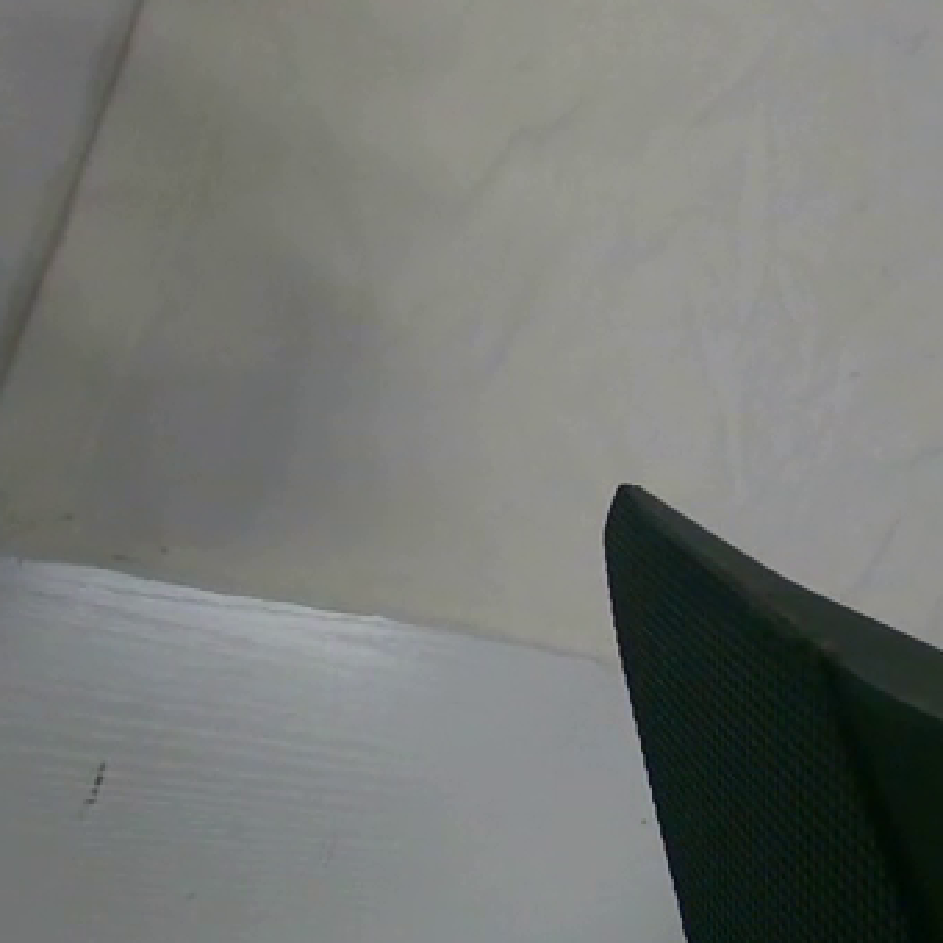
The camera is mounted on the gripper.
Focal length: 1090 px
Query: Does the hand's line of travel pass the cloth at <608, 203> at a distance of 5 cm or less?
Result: no
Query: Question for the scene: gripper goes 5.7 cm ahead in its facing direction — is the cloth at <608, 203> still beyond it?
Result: yes
